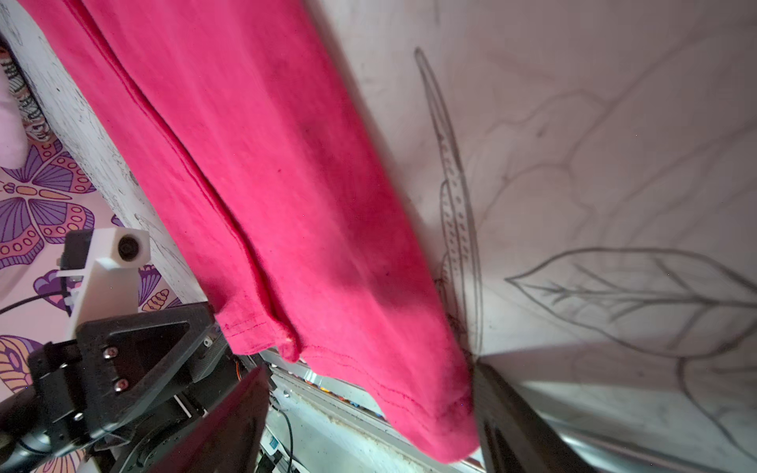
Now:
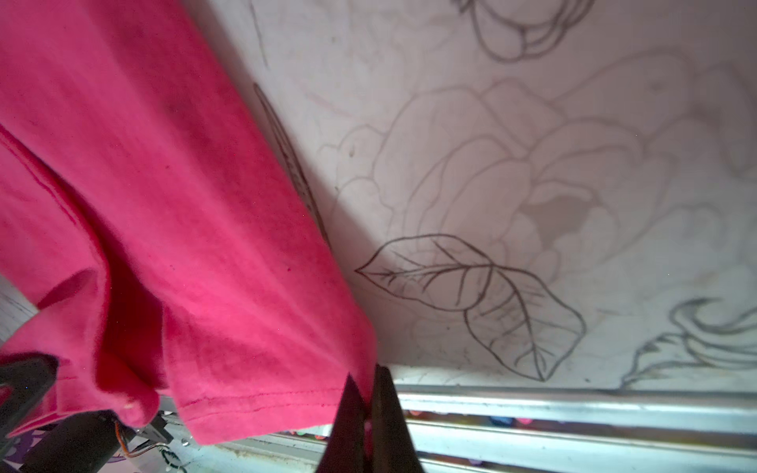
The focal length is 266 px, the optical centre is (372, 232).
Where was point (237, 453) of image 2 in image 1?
[330, 418]
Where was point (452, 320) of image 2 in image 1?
[653, 366]
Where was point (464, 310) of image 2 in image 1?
[681, 358]
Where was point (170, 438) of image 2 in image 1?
[275, 386]
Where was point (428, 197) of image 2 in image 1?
[667, 196]
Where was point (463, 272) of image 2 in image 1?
[699, 308]
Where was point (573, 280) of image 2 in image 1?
out of view
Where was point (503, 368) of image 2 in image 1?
[731, 447]
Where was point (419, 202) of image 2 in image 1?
[645, 203]
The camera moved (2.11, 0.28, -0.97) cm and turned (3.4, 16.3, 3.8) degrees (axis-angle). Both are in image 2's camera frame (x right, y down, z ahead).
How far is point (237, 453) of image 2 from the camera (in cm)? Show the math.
In image 1: (330, 418)
Lens distortion: small, but non-square pixels can throw off triangulation
Estimated depth ≈ 22.5 cm
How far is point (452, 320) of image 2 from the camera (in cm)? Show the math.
In image 1: (653, 366)
Lens distortion: small, but non-square pixels can throw off triangulation
Estimated depth ≈ 8.4 cm
